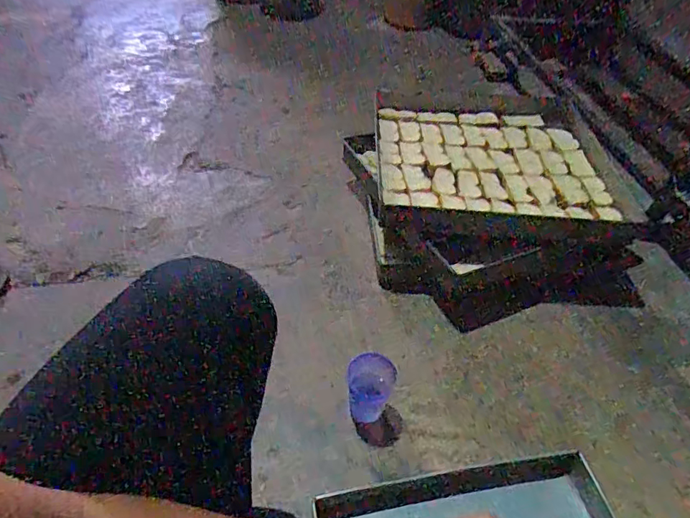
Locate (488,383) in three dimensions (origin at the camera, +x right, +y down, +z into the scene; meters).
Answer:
(0.257, 0.222, 0.876)

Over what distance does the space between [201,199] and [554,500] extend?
0.933m

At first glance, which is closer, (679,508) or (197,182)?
(679,508)

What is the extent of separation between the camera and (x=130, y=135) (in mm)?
1355

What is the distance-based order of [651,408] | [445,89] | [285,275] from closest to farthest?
[651,408]
[285,275]
[445,89]

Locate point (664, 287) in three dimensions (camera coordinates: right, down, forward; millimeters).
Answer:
(615, 56, 945)

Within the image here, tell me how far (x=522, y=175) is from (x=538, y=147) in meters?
0.134

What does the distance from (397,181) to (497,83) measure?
428 millimetres

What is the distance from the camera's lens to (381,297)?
3.207 ft

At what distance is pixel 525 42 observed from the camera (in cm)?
108.6

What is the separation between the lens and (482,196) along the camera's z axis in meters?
1.008

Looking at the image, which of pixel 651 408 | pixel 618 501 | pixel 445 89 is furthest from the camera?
pixel 445 89

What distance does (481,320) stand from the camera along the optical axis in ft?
3.123

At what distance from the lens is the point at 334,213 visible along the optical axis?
3.460ft

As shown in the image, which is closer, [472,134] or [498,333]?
[498,333]

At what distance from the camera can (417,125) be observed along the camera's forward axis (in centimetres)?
120.3

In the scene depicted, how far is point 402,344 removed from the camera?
3.007ft

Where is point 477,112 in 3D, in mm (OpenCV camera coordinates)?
(339, -375, 1255)

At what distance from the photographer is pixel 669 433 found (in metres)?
0.828

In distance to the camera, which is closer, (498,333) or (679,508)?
(679,508)

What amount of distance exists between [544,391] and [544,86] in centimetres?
71.7

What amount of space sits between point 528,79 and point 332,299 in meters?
0.700

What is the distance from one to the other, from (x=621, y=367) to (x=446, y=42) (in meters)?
0.732
